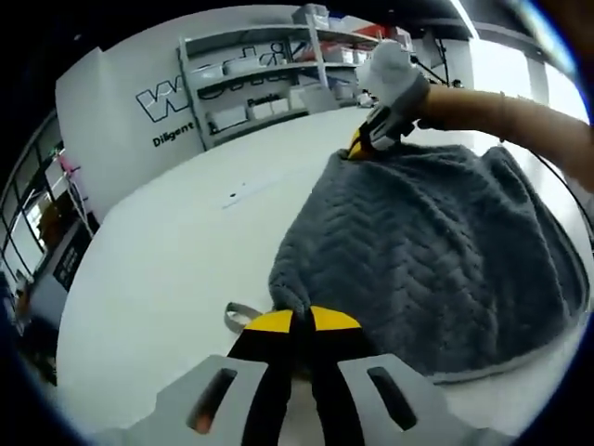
Operator: how far between the grey herringbone-textured towel at pixel 427,232 and the surface at 311,283
I need it in cm. Just the number.
Robot: 9.7
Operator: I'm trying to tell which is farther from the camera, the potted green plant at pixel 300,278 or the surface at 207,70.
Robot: Not visible.
Operator: dist the surface at 440,336 to the white table at pixel 175,270? I need it in cm. Just the number.
Robot: 23.8
